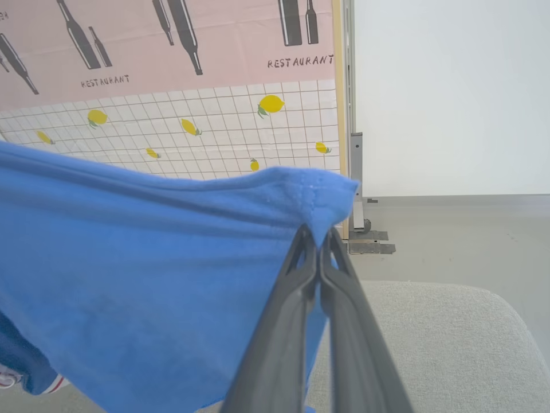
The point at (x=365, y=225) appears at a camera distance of one hundred seven centimetres.
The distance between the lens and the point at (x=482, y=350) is forty centimetres.
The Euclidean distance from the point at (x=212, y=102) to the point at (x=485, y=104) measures eighty-six centimetres.
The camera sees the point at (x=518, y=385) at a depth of thirty-six centimetres.
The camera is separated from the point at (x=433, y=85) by eighty-two centimetres.
